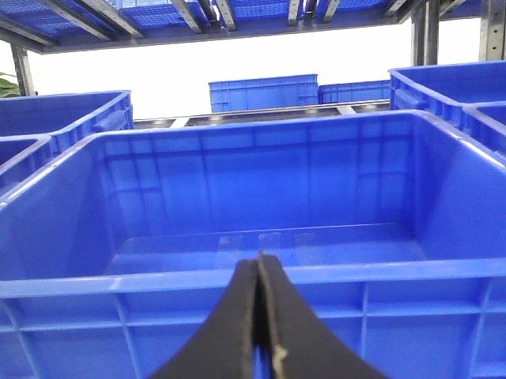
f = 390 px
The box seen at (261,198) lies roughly 42.0 centimetres from the fingertips.
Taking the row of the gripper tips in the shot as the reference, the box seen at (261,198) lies above it.
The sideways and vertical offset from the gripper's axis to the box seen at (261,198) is 0.9 centimetres right and 14.1 centimetres down.
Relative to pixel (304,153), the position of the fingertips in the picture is lower.
